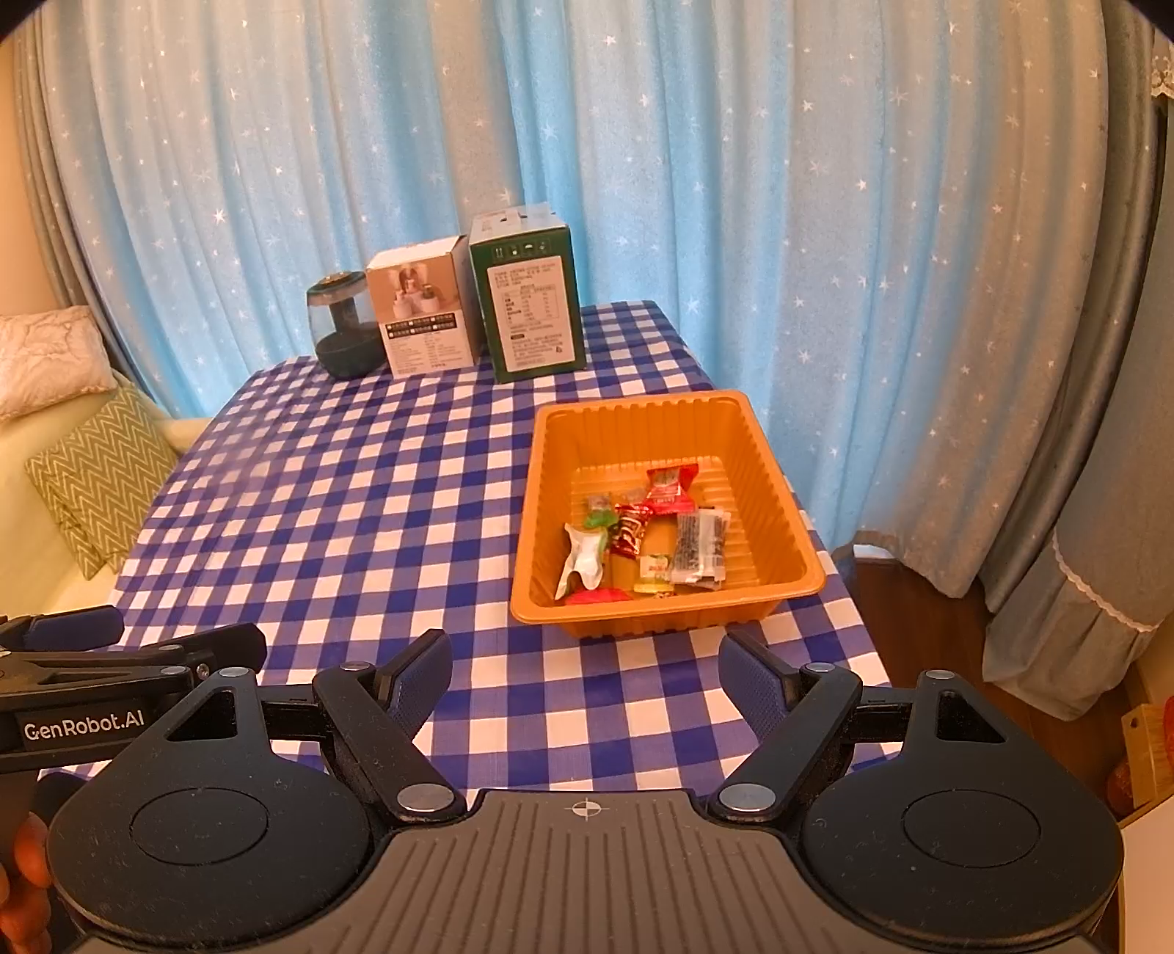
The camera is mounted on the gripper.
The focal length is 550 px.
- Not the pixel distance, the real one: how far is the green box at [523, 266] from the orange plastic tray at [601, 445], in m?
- 0.262m
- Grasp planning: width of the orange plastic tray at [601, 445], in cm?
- 21.3cm
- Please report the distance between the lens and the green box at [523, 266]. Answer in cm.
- 63.3cm
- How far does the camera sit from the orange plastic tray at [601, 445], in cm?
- 56.1cm
